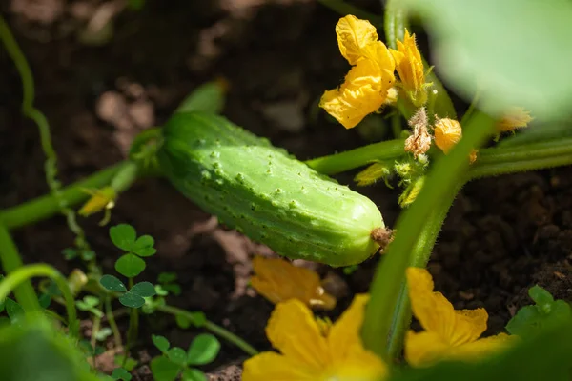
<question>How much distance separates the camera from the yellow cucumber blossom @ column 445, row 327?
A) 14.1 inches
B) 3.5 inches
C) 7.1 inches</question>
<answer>A</answer>
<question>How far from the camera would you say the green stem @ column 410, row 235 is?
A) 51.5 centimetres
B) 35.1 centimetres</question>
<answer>B</answer>
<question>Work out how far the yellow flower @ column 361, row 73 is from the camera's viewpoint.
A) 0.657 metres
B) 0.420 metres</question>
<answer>B</answer>
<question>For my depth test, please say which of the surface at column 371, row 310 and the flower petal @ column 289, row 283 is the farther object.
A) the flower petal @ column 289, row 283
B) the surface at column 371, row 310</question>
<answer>A</answer>
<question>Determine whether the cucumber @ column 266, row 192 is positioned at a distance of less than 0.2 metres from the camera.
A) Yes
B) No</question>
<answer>B</answer>
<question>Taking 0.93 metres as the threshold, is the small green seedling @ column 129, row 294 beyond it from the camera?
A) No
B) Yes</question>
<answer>A</answer>
